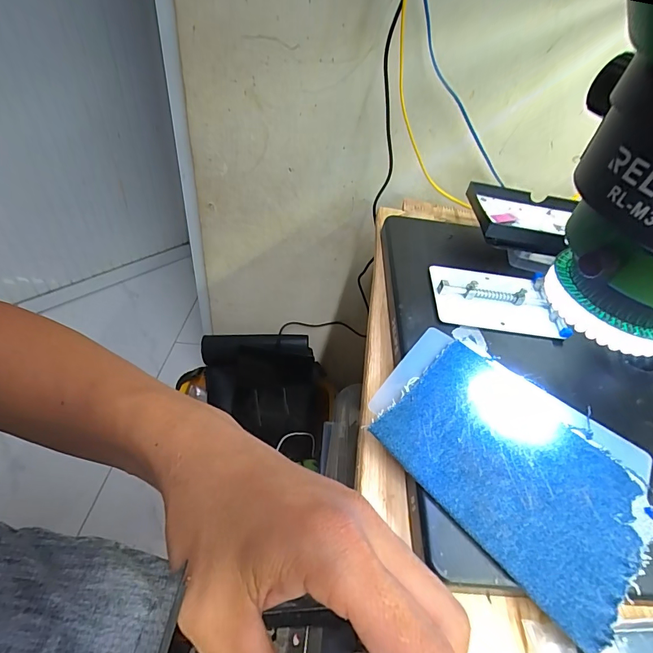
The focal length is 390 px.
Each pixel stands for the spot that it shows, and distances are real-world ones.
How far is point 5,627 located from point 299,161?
569mm

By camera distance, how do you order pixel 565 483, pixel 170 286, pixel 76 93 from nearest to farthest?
pixel 565 483 → pixel 76 93 → pixel 170 286

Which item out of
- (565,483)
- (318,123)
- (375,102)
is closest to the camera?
(565,483)

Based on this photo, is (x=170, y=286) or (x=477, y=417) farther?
(x=170, y=286)

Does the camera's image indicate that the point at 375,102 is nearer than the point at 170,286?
Yes

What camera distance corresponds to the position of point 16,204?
1.04m

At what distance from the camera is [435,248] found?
429 mm

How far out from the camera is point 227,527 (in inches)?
5.66

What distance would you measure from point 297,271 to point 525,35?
459mm

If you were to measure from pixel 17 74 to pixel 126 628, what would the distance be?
113.7 cm

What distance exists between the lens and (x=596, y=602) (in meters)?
0.22

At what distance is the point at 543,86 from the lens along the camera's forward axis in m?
0.44

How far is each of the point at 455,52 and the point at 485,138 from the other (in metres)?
0.11

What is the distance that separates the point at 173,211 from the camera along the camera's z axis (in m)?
1.35

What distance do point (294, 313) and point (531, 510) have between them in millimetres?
608

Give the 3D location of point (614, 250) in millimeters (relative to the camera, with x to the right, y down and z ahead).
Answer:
(121, -32, 166)

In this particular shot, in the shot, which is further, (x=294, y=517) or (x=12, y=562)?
(x=12, y=562)

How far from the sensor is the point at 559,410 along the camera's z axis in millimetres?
298

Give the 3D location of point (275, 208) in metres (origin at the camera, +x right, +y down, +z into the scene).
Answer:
(-0.082, -0.191, 0.637)

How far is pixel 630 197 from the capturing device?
150 mm

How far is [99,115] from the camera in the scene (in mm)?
1067

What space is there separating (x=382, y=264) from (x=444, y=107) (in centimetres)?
21.9

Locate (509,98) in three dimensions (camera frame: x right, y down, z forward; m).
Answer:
(0.212, -0.266, 0.458)
